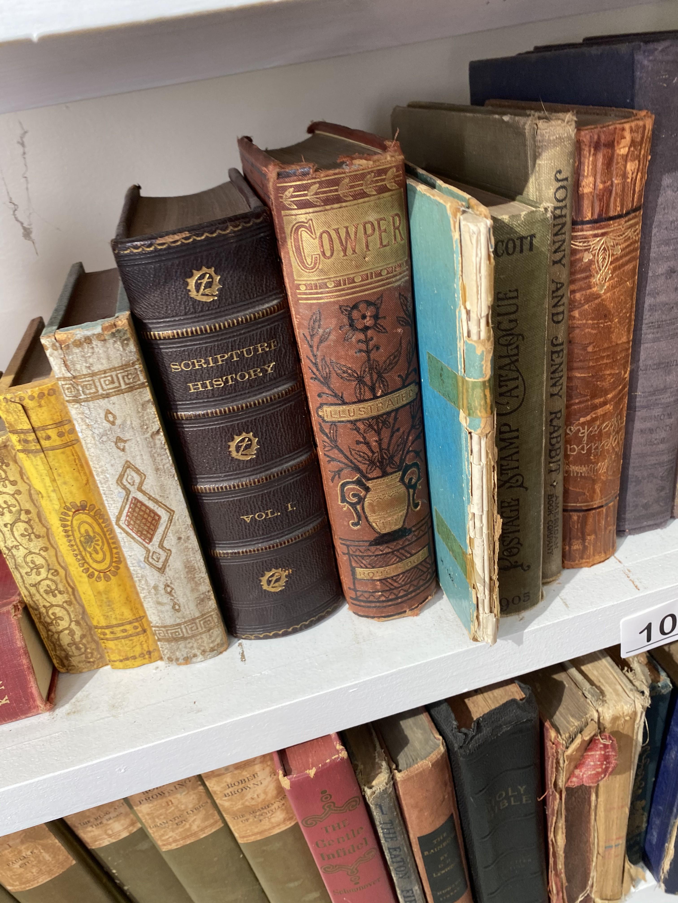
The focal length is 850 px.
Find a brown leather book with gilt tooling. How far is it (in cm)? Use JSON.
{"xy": [358, 353], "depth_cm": 32.2}
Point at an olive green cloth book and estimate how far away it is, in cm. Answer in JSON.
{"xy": [522, 178], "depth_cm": 31.4}
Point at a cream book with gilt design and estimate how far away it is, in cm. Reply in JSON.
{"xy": [131, 461], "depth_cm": 33.1}
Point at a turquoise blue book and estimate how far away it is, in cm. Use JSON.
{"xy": [458, 390], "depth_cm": 30.8}
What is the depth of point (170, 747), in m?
0.35
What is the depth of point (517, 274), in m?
0.31
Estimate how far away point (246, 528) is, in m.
0.36
